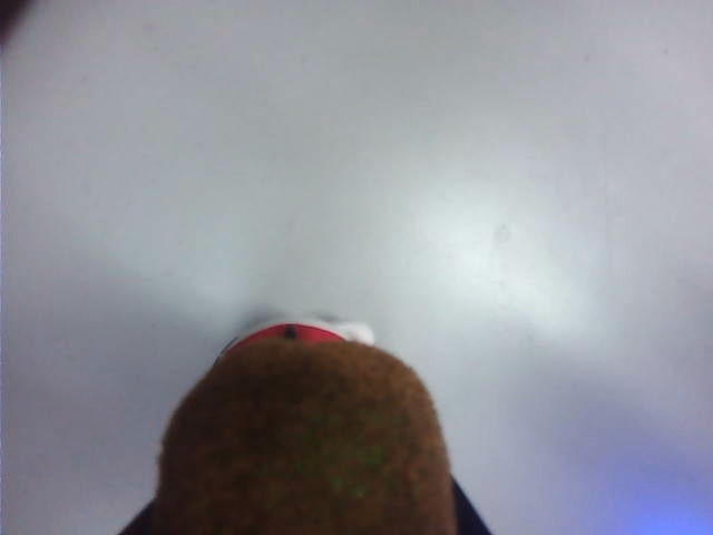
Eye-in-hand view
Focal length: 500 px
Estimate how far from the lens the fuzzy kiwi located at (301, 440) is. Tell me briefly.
Roughly 67 mm from the viewpoint.
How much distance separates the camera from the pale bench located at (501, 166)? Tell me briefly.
About 201 mm from the camera.
